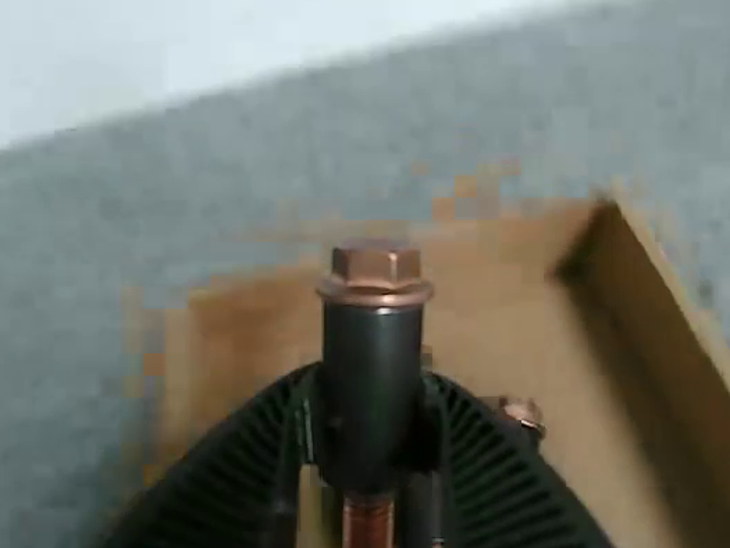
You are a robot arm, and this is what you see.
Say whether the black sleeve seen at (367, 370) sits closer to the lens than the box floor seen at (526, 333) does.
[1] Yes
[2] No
[1]
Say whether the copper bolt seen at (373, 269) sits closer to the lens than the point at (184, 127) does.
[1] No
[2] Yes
[2]
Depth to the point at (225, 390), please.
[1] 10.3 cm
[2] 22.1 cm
[2]
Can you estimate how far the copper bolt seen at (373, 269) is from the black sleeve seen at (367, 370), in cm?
1.9 cm.
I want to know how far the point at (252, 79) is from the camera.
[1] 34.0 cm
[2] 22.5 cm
[1]
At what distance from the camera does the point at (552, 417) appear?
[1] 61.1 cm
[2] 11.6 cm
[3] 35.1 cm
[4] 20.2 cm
[4]
